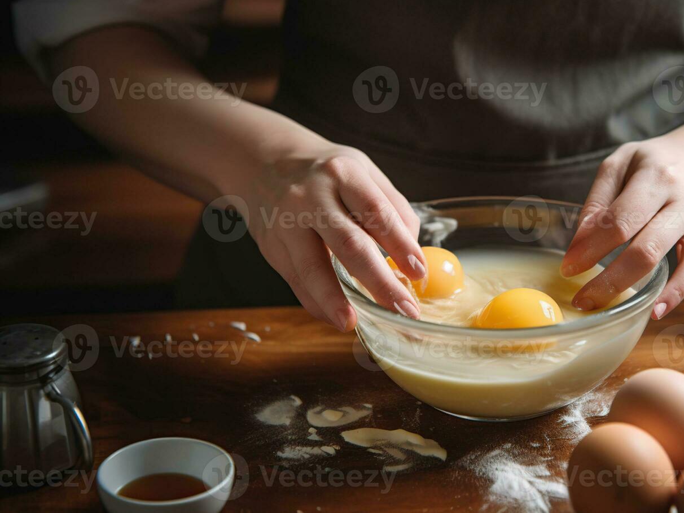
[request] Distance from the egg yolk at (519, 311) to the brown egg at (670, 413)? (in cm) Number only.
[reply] 10.6
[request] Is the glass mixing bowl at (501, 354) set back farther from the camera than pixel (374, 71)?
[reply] No.
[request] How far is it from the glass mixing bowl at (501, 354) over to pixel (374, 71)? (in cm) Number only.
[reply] 30.9
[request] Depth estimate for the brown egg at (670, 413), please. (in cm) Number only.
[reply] 54.9
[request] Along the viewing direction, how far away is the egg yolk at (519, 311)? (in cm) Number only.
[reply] 60.6
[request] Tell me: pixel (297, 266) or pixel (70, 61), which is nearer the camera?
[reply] pixel (297, 266)
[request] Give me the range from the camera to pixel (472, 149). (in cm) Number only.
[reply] 81.8
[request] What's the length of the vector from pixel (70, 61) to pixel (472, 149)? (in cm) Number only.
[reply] 29.1
